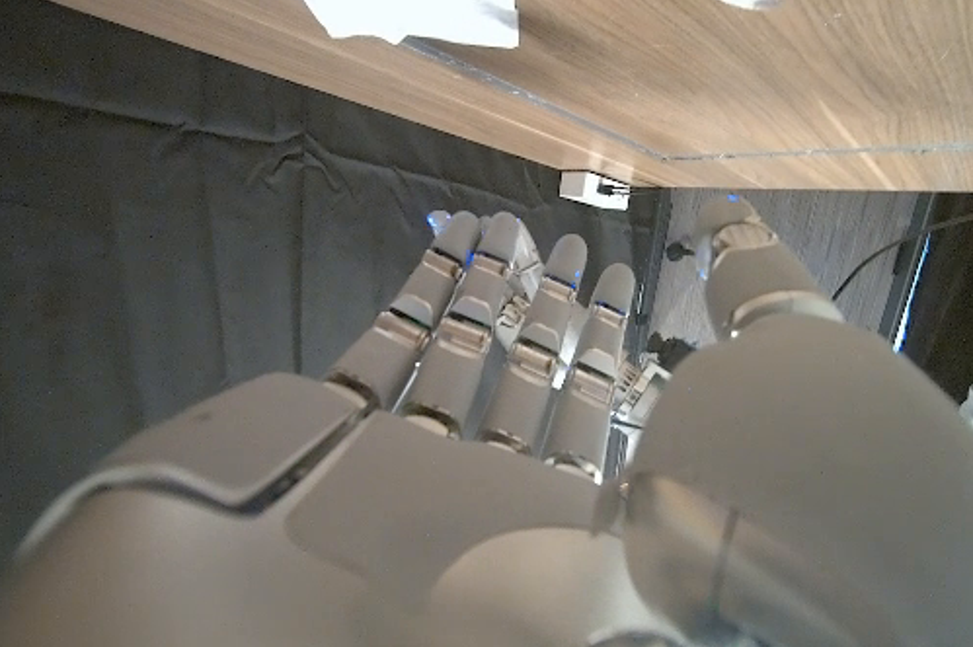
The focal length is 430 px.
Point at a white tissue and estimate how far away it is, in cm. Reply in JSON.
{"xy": [453, 10], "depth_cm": 29.7}
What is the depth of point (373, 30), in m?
0.33
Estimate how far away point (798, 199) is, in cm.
173.8
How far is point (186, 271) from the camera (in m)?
0.53
